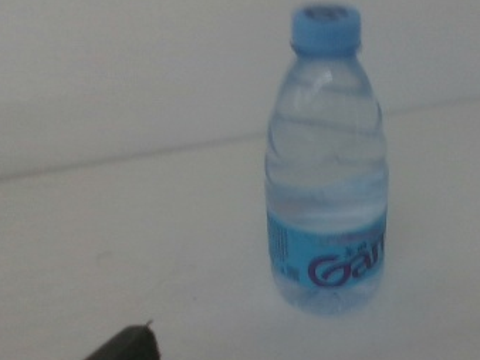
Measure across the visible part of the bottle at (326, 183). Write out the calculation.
Physical size ≈ 15.9 cm
Edges: (326, 4), (326, 313)
Size in the image = 313 − 4 = 309 px
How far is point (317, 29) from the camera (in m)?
0.272
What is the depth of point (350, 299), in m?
0.351
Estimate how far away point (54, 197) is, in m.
0.459
